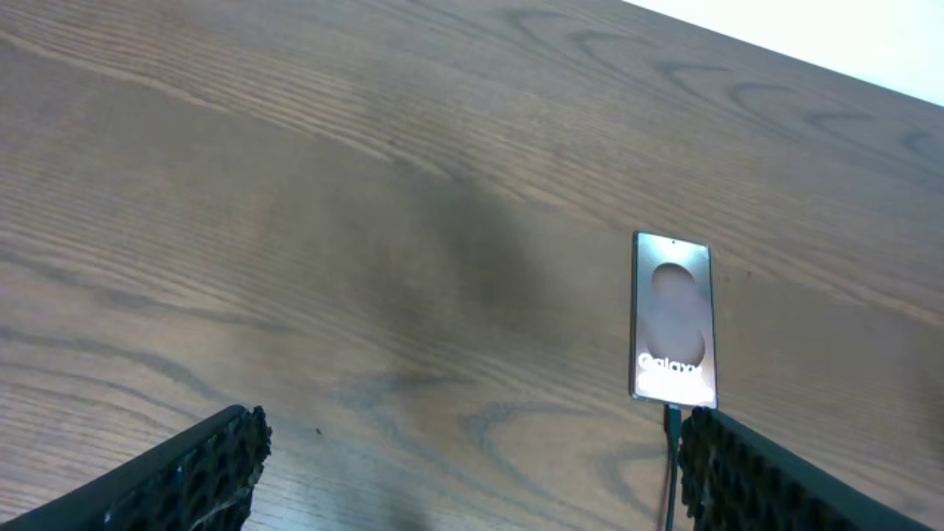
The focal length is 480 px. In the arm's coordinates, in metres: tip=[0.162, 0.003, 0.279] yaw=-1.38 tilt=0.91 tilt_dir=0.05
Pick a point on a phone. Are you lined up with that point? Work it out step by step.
Phone: pixel (673, 363)
Spot straight below the gripper: (404, 474)
Offset right in the image: about 0.228 m
Offset up in the image: about 0.093 m
Image right, in the arm's axes = (cos(yaw), sin(yaw)) = (cos(-1.38), sin(-1.38)) = (0.190, -0.982)
Image up, in the arm's axes = (-sin(yaw), cos(yaw)) = (0.982, 0.190)
Move = offset right * image right + offset up * image up = 0.228 * (0.190, -0.982) + 0.093 * (0.982, 0.190) = (0.135, -0.206) m
Goal = tip + move = (0.162, 0.003) + (0.135, -0.206) = (0.297, -0.203) m
Length of the move = sqrt(0.135^2 + (-0.206)^2) = 0.246 m
Lined up (within 0.02 m)? 0.246 >= 0.02, so no
